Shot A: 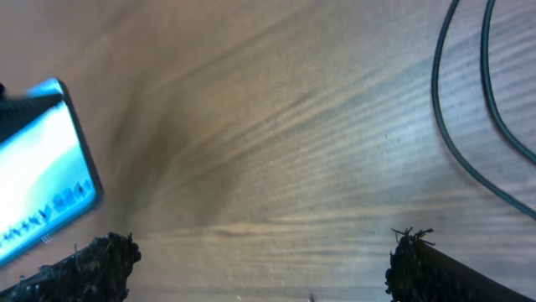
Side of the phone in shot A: left.
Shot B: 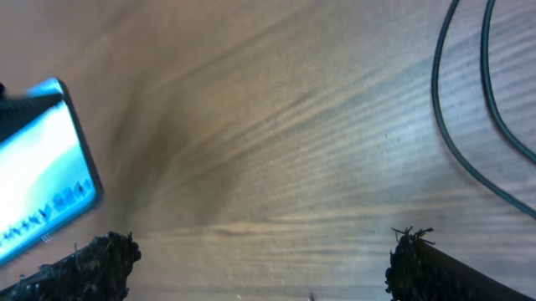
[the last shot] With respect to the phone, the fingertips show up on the right side of the frame.
